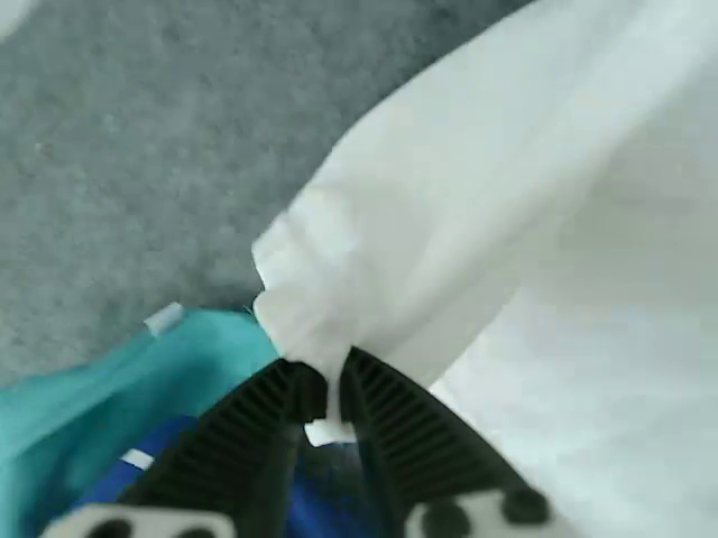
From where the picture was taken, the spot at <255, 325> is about 20 cm away.
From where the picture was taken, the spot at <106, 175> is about 25 cm away.
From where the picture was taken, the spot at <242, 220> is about 22 cm away.
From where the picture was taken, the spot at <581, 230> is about 17 cm away.
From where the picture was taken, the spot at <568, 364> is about 17 cm away.
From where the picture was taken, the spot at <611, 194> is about 16 cm away.
